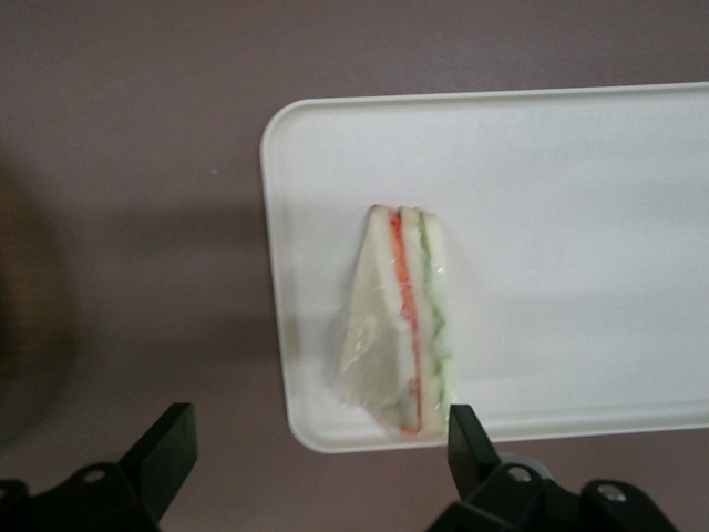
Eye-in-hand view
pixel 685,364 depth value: 0.34 metres
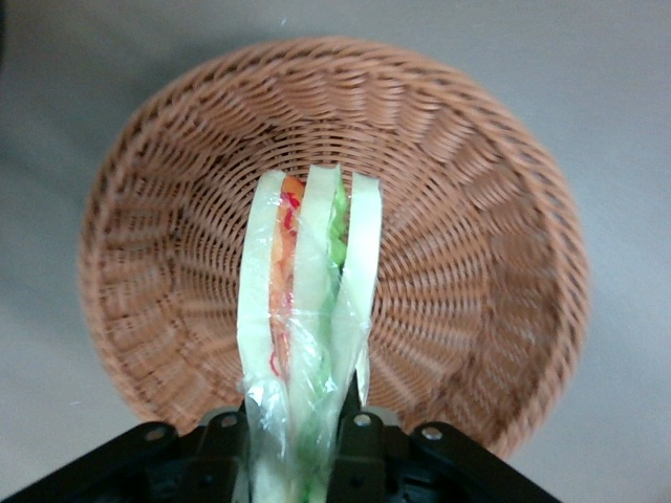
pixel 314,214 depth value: 0.14 metres
